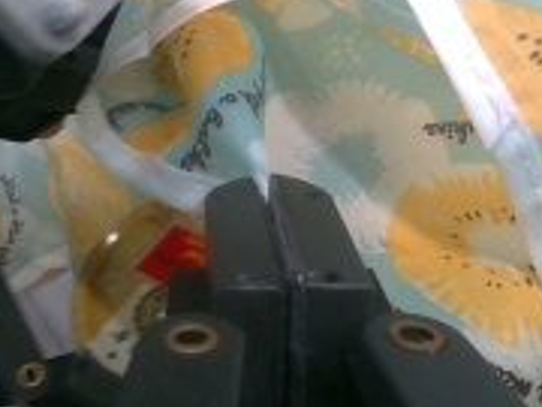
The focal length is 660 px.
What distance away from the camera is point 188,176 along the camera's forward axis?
0.143 meters

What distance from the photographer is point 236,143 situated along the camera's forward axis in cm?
12.8

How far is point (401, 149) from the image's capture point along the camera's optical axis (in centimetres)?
14.5

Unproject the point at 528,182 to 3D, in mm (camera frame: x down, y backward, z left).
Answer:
(-4, -129, -48)

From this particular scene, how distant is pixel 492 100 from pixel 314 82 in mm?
37

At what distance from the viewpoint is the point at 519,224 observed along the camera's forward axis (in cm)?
13.3

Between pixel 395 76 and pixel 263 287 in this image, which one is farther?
pixel 395 76

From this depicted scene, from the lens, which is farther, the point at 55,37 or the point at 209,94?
the point at 209,94

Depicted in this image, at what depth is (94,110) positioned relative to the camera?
162mm

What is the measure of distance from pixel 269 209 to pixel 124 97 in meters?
0.071

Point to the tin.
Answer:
(149, 266)

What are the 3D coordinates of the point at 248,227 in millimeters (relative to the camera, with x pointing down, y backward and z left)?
(3, -95, 4)

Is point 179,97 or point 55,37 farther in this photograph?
point 179,97

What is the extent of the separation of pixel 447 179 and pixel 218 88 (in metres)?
0.052

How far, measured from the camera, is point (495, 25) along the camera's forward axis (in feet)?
0.448

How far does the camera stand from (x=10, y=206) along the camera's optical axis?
251mm

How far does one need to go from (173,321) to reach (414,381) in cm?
2.6

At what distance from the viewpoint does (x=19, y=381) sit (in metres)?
0.133
